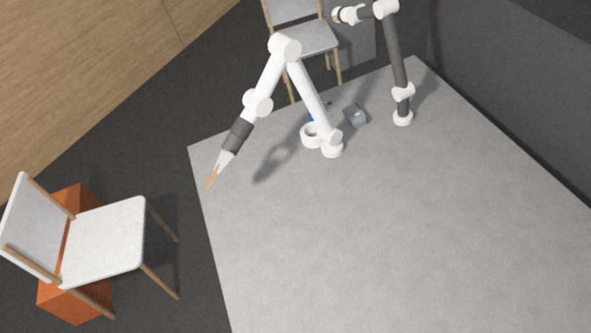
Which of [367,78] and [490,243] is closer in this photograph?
[490,243]

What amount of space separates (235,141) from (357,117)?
625mm

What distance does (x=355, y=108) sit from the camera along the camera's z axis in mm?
1672

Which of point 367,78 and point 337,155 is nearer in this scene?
point 337,155

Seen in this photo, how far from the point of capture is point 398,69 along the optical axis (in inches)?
56.57

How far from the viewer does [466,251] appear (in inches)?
47.36

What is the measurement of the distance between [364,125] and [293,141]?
30.7cm

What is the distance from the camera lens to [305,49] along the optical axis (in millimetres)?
2702

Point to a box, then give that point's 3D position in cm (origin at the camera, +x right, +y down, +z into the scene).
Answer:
(355,116), at (25.3, -21.1, 164.1)

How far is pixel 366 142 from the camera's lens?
5.179 feet

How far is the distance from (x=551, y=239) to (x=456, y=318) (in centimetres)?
39.6

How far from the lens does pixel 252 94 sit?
1.237 metres

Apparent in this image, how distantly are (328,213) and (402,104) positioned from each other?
526 millimetres

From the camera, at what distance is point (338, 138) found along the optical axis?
1.505 metres

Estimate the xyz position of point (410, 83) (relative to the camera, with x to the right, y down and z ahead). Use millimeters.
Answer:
(440, -317, 1482)

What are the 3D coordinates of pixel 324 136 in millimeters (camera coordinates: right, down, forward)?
(113, -115, 1490)

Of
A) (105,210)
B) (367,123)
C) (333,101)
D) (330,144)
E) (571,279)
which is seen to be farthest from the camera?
(105,210)

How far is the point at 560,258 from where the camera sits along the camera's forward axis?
3.716 ft
